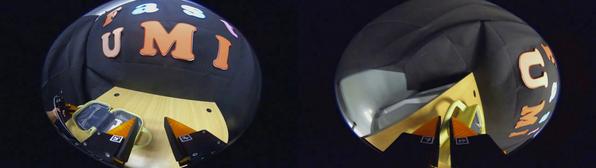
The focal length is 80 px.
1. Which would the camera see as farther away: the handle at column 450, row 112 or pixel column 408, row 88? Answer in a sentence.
Pixel column 408, row 88 lies farther out.
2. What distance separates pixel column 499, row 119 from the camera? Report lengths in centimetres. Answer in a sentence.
Its depth is about 55.2 centimetres.
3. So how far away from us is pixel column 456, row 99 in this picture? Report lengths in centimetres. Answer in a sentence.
The depth is 27.0 centimetres.
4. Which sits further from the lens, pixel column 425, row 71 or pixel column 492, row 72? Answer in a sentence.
Pixel column 425, row 71 is more distant.
